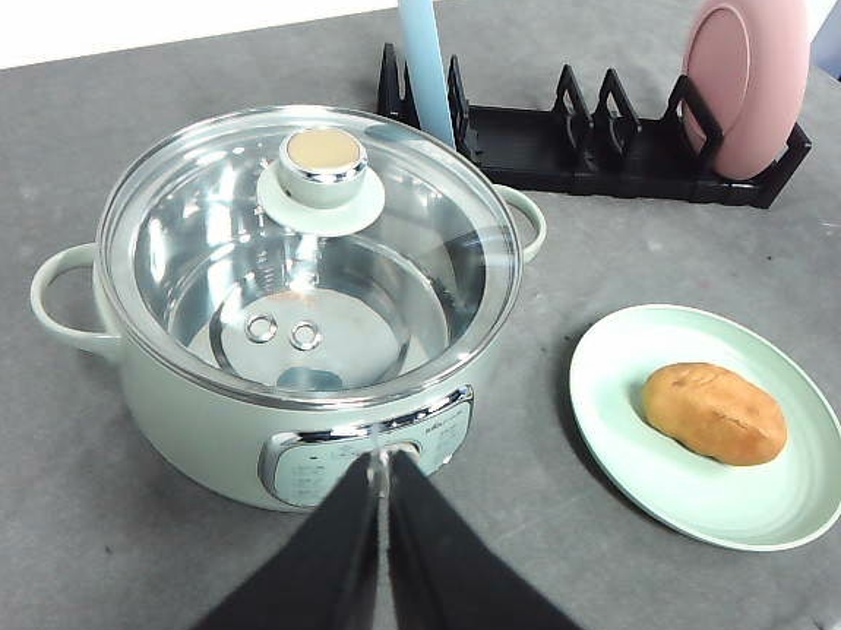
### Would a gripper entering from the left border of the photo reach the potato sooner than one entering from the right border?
no

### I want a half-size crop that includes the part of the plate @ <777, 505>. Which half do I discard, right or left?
left

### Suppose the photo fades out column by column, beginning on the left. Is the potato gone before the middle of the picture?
no

